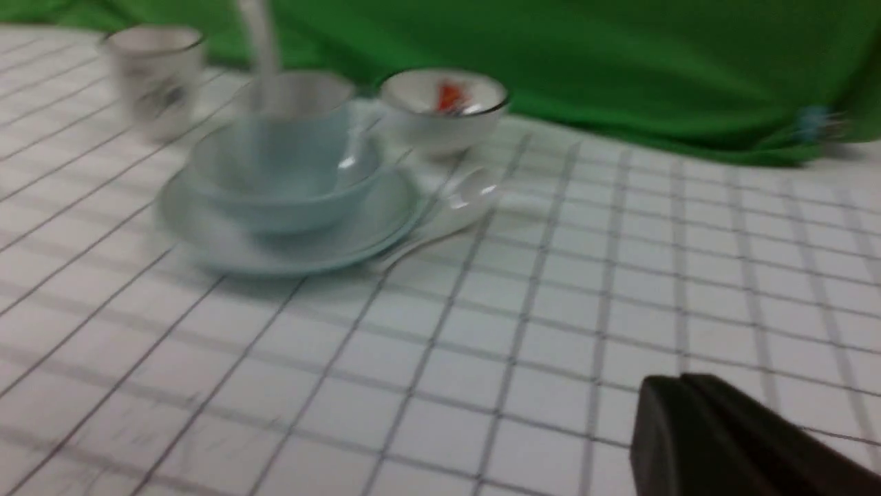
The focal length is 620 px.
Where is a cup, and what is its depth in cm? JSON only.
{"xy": [154, 52], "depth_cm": 49.5}
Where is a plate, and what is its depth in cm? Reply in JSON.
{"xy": [234, 250], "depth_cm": 40.2}
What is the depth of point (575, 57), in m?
0.597
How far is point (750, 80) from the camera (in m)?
0.560
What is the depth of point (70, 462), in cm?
28.2
